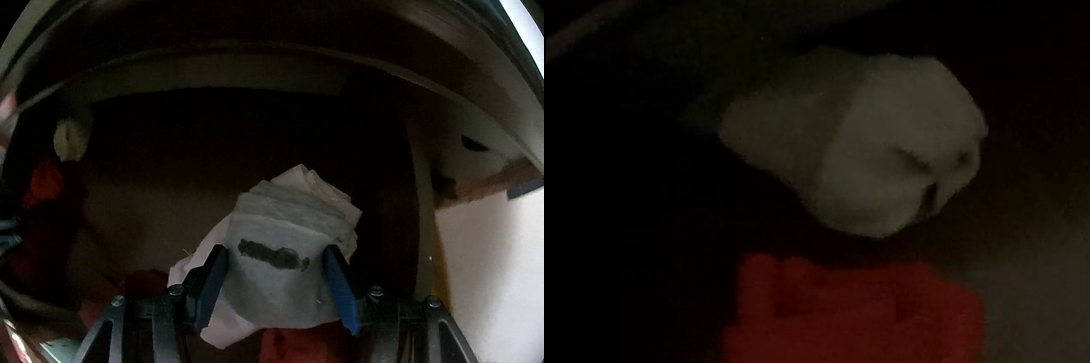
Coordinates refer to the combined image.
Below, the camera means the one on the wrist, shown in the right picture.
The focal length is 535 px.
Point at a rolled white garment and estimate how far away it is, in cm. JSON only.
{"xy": [860, 140], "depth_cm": 13.2}
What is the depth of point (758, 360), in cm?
11.9
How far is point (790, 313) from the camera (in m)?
0.127
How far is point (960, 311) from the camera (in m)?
0.126
